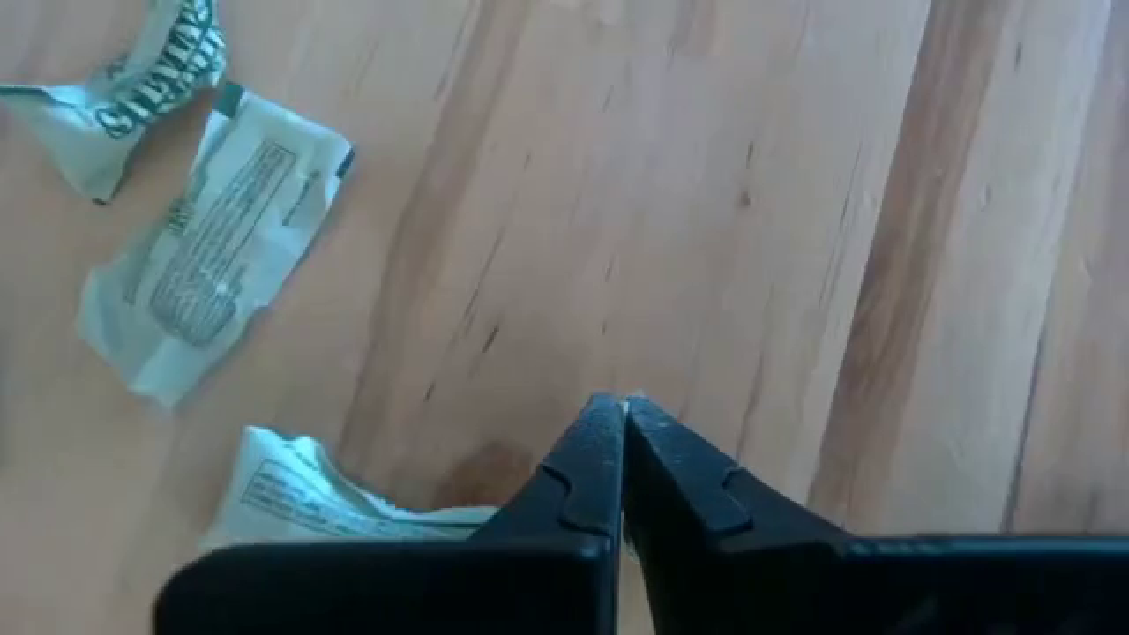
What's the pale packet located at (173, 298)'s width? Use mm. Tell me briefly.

The width of the pale packet located at (173, 298) is 25 millimetres.

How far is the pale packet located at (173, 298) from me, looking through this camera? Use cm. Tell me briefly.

The estimated depth of the pale packet located at (173, 298) from the camera is 10.8 centimetres.

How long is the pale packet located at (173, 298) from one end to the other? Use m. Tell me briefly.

The estimated length of the pale packet located at (173, 298) is 0.059 metres.

